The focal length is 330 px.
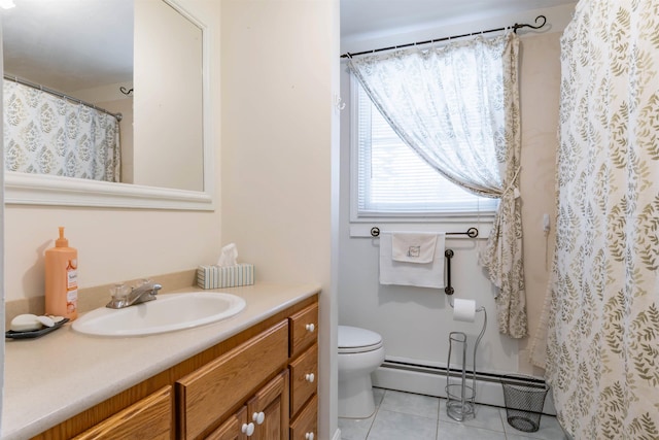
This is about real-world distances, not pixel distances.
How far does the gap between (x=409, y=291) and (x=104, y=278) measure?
175cm

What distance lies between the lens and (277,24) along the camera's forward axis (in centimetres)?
153

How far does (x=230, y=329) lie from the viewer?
0.85 meters

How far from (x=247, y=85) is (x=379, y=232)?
125 cm

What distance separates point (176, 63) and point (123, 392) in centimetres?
129

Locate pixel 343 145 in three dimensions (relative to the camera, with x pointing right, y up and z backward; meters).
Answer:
(0.10, 0.53, -2.41)

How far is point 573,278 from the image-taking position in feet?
5.16

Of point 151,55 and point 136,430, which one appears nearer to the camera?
point 136,430

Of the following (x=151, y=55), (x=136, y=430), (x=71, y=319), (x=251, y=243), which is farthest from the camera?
(x=251, y=243)

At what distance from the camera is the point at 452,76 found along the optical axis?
2.13m

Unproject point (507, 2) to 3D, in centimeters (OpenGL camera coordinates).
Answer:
(104, 128, -197)

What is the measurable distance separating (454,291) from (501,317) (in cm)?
30

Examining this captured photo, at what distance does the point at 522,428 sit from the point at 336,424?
3.42 feet

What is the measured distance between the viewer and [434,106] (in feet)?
7.12

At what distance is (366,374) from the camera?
6.07 feet

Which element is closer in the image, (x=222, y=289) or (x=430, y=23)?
(x=222, y=289)

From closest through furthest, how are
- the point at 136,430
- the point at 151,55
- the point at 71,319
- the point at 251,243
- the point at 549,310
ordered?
1. the point at 136,430
2. the point at 71,319
3. the point at 151,55
4. the point at 251,243
5. the point at 549,310

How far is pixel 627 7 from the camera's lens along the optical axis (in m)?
1.17

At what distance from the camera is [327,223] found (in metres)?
1.46

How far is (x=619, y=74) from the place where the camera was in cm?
121

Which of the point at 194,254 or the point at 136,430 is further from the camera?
the point at 194,254

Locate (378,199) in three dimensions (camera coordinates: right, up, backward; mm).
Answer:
(343, 144, -2346)

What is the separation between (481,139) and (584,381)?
1.38 m
